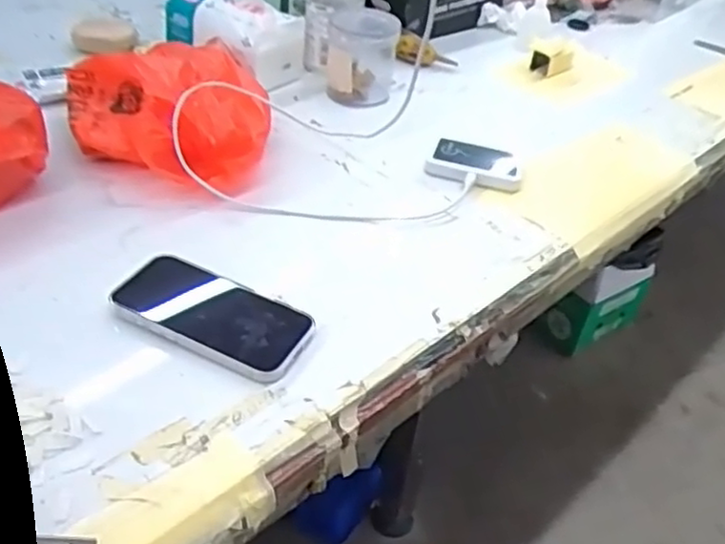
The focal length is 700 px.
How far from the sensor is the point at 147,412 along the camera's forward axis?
0.467 metres

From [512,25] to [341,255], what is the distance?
2.025ft

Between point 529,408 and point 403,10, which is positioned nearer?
point 403,10

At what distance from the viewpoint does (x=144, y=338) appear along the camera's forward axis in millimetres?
514

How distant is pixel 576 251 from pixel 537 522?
77.2 cm

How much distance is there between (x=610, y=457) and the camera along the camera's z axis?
1406 millimetres

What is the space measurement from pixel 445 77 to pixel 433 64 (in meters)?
0.025

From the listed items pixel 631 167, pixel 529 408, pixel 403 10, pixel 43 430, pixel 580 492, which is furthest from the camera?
pixel 529 408

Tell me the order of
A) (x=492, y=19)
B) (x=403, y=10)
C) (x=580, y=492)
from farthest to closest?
(x=580, y=492) → (x=492, y=19) → (x=403, y=10)

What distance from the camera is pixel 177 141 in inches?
25.93

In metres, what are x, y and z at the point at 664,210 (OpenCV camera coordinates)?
(0.344, -0.070, 0.799)

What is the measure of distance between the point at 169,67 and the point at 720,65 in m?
0.812

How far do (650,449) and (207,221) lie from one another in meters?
1.153

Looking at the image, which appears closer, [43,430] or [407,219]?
[43,430]

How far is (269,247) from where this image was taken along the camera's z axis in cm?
66.3

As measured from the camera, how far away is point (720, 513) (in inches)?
52.32

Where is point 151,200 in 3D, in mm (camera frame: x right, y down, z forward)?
(-195, -66, 649)

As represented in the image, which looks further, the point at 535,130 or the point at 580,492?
the point at 580,492

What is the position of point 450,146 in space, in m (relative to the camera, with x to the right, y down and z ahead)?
(0.095, -0.136, 0.759)

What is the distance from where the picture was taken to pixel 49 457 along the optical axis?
43.3 cm

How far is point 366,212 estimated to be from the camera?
675 millimetres

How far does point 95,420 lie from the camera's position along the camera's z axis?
45.6cm

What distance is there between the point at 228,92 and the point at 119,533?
0.447 meters
